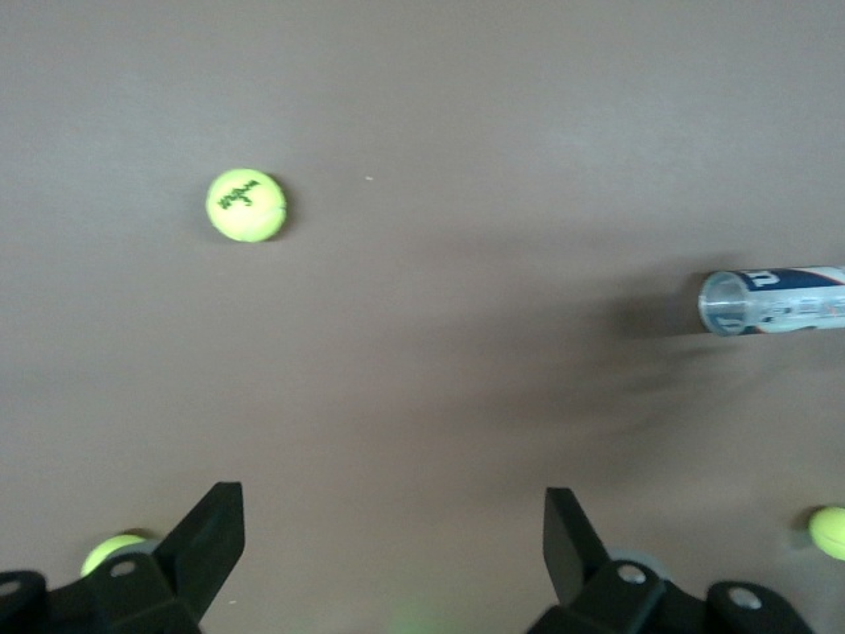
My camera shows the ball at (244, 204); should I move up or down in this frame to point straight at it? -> up
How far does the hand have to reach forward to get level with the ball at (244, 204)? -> 31.1 centimeters
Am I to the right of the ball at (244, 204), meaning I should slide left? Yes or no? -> yes
